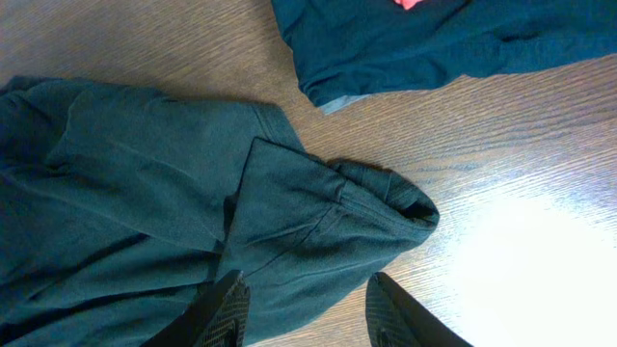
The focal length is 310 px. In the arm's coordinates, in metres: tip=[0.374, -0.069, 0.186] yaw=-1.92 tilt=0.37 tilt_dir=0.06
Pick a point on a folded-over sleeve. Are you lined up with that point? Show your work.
Folded-over sleeve: at (328, 222)
Spot straight below the gripper: (339, 194)
Offset right in the image: about -0.009 m
Offset up in the image: about -0.026 m
Image right, in the arm's axes = (cos(yaw), sin(yaw)) = (cos(-1.92), sin(-1.92)) = (-0.342, -0.940)
Image up, in the arm's axes = (-sin(yaw), cos(yaw)) = (0.940, -0.342)
Move = offset right * image right + offset up * image up = -0.009 * (-0.342, -0.940) + (-0.026) * (0.940, -0.342) = (-0.021, 0.017) m
Target = tip + move = (0.374, -0.069) + (-0.021, 0.017) = (0.353, -0.052) m
Length of the move = sqrt((-0.021)^2 + 0.017^2) = 0.027 m
Lined up (within 0.02 m)? 0.027 >= 0.02, so no
